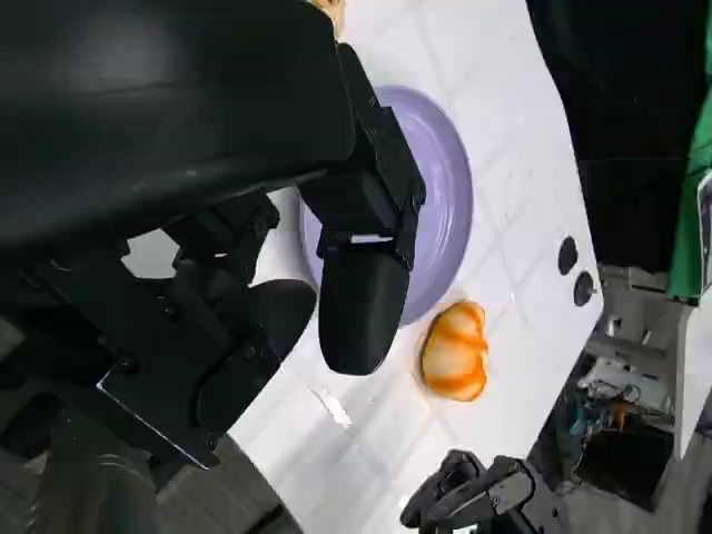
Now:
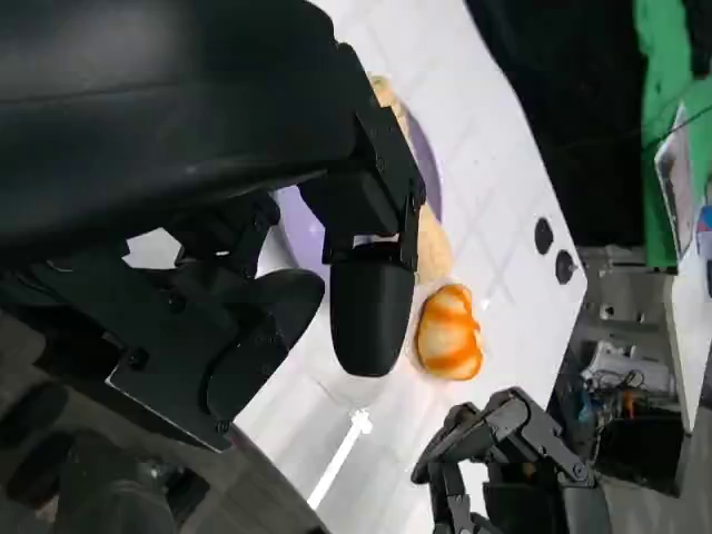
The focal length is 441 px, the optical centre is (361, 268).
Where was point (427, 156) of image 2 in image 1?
[464, 171]
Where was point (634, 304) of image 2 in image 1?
[643, 320]
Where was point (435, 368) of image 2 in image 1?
[437, 387]
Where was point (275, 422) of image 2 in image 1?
[268, 433]
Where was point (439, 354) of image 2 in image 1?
[444, 375]
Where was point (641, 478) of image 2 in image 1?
[620, 490]
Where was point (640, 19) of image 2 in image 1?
[709, 34]
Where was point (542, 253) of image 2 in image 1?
[563, 273]
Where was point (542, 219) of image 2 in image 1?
[569, 238]
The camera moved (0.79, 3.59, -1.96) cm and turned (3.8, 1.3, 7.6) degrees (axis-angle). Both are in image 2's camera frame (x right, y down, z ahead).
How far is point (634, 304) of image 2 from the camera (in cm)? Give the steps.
Match in image 1: (643, 320)
Lens distortion: small
With the camera's turn undone = (643, 320) rotated by (-3.8, -1.3, -7.6) degrees = (637, 312)
Disparity in y = 312 - 304 = 8 px, too small to triangulate
Estimated depth ≈ 280.7 cm
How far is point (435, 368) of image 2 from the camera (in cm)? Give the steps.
Match in image 1: (437, 387)
Lens distortion: small
With the camera's turn undone = (437, 387) rotated by (-3.8, -1.3, -7.6) degrees = (445, 408)
Disparity in y = 408 - 368 = 40 px
Pixels from centre = 408 - 268 = 140 px
Depth = (focal length * move down - pixels from centre * move ahead) / disparity = (441 * 3.59 - 140 * (-1.96)) / 40 = (1583.19 - (-274.4)) / 40 = 1857.59 / 40 = 46.4 cm
